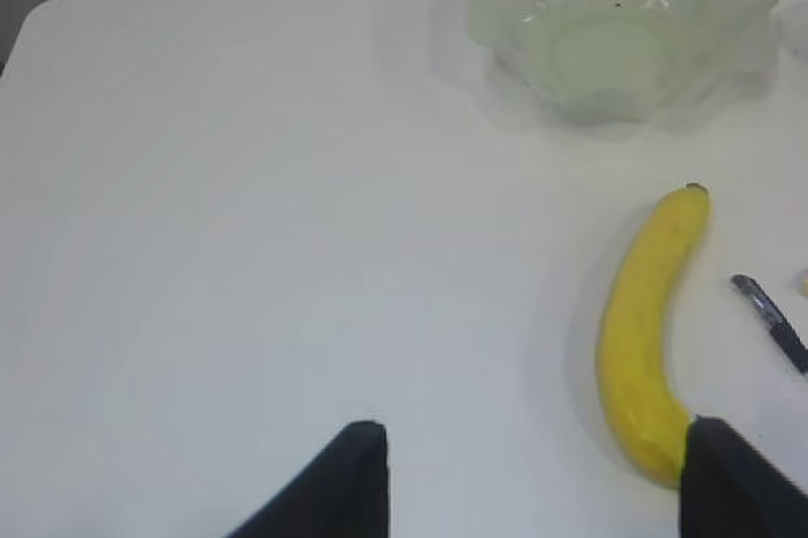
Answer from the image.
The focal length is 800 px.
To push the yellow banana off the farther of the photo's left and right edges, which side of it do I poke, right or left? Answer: Right
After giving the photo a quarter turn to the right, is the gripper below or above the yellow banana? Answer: Above
